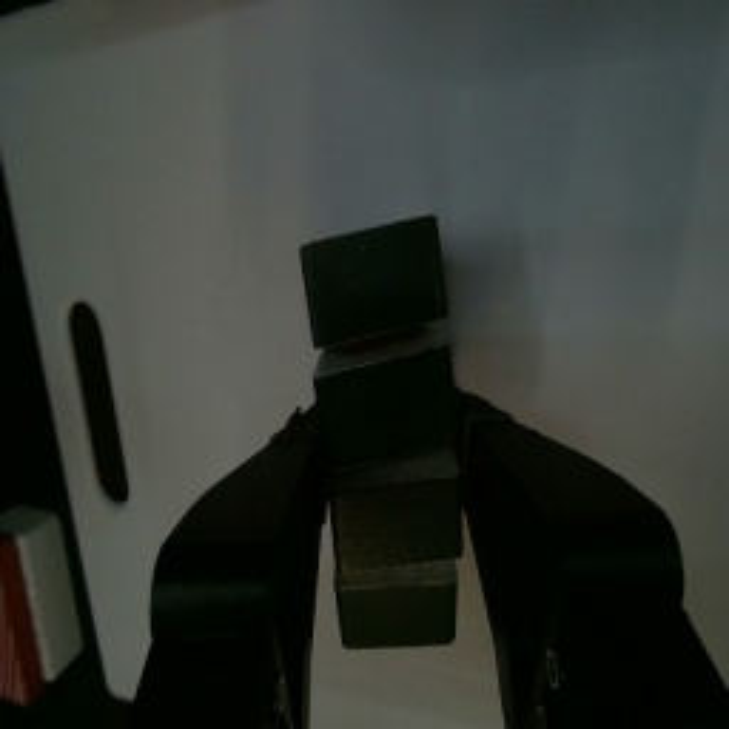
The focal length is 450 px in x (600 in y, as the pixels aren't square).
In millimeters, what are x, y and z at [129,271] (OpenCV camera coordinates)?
(-107, -32, 199)

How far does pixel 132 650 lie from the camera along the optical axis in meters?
0.245

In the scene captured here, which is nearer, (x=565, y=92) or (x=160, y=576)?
(x=160, y=576)

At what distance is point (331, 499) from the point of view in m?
0.108

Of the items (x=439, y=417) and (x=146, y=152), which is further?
(x=146, y=152)

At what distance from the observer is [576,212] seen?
143 millimetres

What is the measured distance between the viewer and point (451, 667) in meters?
0.186

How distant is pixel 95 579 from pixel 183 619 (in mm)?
220

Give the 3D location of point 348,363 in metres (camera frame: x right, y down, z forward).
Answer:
(-0.004, -0.001, 0.107)

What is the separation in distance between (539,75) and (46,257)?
0.731ft

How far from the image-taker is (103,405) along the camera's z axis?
0.218 m

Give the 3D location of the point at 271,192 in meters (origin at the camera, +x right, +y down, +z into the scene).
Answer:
(-0.037, -0.051, 0.173)

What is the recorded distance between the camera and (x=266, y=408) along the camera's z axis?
191 mm

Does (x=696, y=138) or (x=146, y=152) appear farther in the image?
(x=146, y=152)

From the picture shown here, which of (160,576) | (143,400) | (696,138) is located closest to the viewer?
(160,576)

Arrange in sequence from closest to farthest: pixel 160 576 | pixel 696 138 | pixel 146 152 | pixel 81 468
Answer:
1. pixel 160 576
2. pixel 696 138
3. pixel 146 152
4. pixel 81 468

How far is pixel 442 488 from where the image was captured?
0.105 m

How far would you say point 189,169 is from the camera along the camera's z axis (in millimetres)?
181

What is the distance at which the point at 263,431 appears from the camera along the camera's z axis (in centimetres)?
19.3

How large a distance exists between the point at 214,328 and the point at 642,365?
0.535ft

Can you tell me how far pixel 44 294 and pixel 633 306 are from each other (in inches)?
10.09

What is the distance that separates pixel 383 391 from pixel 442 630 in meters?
0.050

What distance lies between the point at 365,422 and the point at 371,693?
0.452 ft
